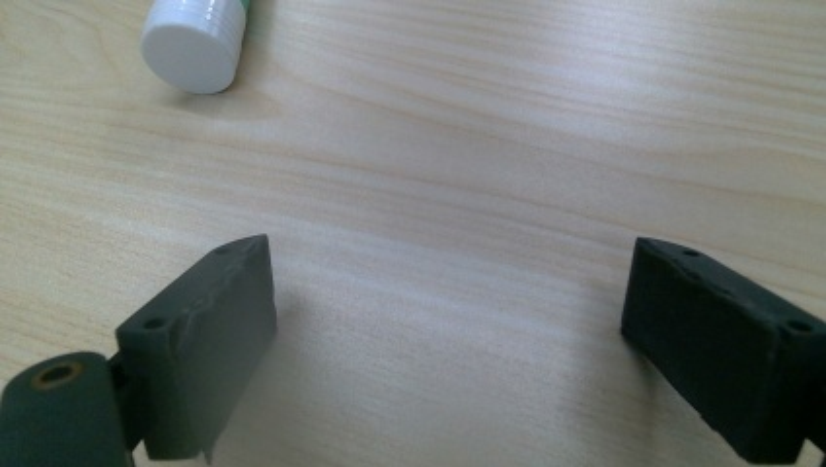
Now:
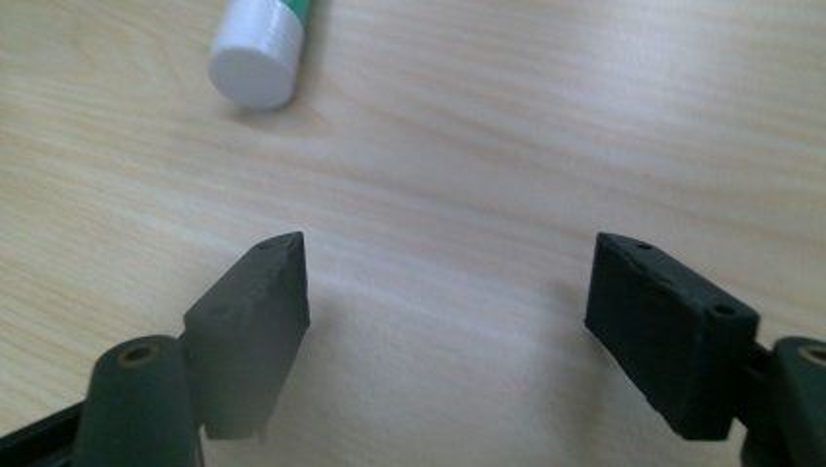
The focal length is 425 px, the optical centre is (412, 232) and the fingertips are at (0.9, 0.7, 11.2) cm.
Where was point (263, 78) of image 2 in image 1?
[204, 61]
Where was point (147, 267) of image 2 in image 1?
[81, 261]
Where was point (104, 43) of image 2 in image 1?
[32, 33]
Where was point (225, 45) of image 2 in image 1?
[158, 24]
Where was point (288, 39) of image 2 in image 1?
[228, 19]
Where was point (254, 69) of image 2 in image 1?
[193, 50]
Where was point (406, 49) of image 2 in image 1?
[356, 28]
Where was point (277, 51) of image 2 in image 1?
[217, 31]
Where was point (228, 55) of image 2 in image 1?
[163, 34]
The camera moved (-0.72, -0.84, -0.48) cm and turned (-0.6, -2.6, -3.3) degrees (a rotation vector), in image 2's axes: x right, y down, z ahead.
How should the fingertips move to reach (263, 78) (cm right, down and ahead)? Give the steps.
Same point in image 1: (204, 61)
Lens distortion: small
Without the rotation = (204, 61) rotated by (0.6, 2.6, 3.3) degrees = (237, 48)
Shift in y = 48 − 78 = -30 px
Pixels from centre = 48 − 232 = -184 px
Depth = (focal length × move down − pixels from centre × move ahead) ÷ shift = (425 × (-0.84) − (-184) × (-0.48)) ÷ (-30) = (-357 − 88.32) ÷ (-30) = -445.32 ÷ (-30) = 14.8 cm
Right of the camera = (x − centre x) × depth ÷ focal length = (263 − 412) × 14.8 ÷ 425 = -5.2 cm
Down from the camera = (y − centre y) × depth ÷ focal length = (78 − 232) × 14.8 ÷ 425 = -5.4 cm
Offset = (right, down, depth) − fingertips = (-5.2, -5.4, 14.8) − (0.9, 0.7, 11.2) = (-6.1, -6.1, 3.6) cm
Between the fingers? no
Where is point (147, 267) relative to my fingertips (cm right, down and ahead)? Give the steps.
Same point in image 1: (81, 261)
Lens distortion: small
Without the rotation = (81, 261) rotated by (0.6, 2.6, 3.3) degrees = (110, 238)
Shift in x = 110 − 147 = -37 px
Pixels from centre = 110 − 412 = -302 px
Depth = (focal length × move right − pixels from centre × move ahead) ÷ shift = (425 × (-0.72) − (-302) × (-0.48)) ÷ (-37) = (-306 − 144.96) ÷ (-37) = -450.96 ÷ (-37) = 12.2 cm
Right of the camera = (x − centre x) × depth ÷ focal length = (147 − 412) × 12.2 ÷ 425 = -7.6 cm
Down from the camera = (y − centre y) × depth ÷ focal length = (267 − 232) × 12.2 ÷ 425 = 1.0 cm
Offset = (right, down, depth) − fingertips = (-7.6, 1.0, 12.2) − (0.9, 0.7, 11.2) = (-8.5, 0.3, 1.0) cm
Between the fingers? no
